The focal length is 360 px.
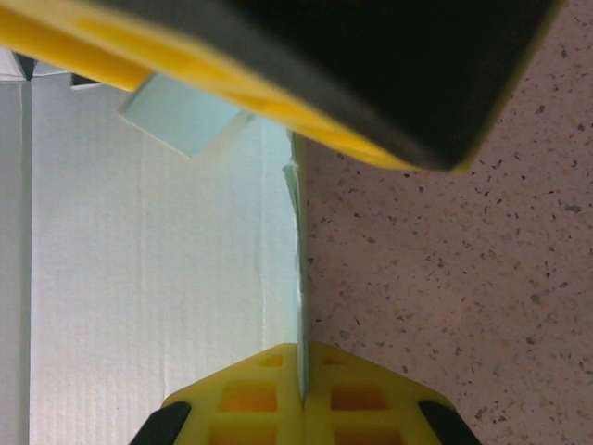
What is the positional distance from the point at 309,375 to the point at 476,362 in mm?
105

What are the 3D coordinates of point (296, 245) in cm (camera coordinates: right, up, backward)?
(-0.1, -0.7, -14.0)

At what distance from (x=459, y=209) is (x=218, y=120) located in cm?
10.6

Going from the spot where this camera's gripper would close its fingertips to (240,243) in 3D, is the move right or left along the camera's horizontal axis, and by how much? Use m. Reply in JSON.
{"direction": "left", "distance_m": 0.023}

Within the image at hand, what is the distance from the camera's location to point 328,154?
6.02 inches

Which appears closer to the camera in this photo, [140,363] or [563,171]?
[140,363]

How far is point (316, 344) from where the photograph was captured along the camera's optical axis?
8.8cm

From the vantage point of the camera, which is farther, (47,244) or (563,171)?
(563,171)

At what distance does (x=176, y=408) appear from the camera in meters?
0.062

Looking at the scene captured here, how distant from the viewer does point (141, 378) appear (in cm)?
13.5

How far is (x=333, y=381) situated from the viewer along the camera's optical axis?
0.071 meters

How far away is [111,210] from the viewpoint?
0.139 metres

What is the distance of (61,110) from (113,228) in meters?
0.051

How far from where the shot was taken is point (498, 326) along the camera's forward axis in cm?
14.8

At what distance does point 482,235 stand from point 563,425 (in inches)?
3.23

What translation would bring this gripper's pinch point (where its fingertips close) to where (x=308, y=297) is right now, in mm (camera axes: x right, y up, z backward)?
(3, 7, -50)

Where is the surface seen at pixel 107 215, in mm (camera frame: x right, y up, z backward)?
(-73, 4, -139)

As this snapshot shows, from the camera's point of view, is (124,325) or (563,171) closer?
(124,325)

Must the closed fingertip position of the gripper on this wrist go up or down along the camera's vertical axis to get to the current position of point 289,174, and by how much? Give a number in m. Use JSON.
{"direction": "up", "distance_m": 0.055}

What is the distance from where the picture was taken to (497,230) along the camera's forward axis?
6.07 inches

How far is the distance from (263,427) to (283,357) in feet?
0.075

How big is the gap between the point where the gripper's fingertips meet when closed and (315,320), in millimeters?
51

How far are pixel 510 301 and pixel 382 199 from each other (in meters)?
0.068

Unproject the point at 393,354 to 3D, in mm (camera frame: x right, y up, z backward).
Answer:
(38, -51, -144)

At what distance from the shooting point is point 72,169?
0.141 meters
